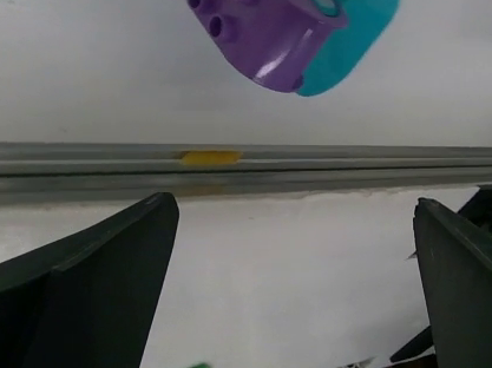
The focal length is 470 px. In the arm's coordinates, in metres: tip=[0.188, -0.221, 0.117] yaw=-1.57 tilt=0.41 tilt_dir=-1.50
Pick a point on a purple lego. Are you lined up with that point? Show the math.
Purple lego: pixel (260, 6)
Where the gripper would land: (208, 30)
Gap right in the picture ≈ 0.010 m
Gap up in the picture ≈ 0.039 m
Picture right, in the arm's axes = (cos(yaw), sin(yaw)) = (cos(-1.57), sin(-1.57)) = (0.001, -1.000)
Picture up, in the arm's axes = (-sin(yaw), cos(yaw)) = (1.000, 0.001)
Move = gap right * picture right + gap up * picture up = 0.010 * (0.001, -1.000) + 0.039 * (1.000, 0.001) = (0.039, -0.010) m
New position = tip + move = (0.188, -0.221) + (0.039, -0.010) = (0.227, -0.231) m
Length of the move = sqrt(0.039^2 + (-0.010)^2) = 0.040 m
Lined up (within 0.02 m)? 0.040 >= 0.02, so no
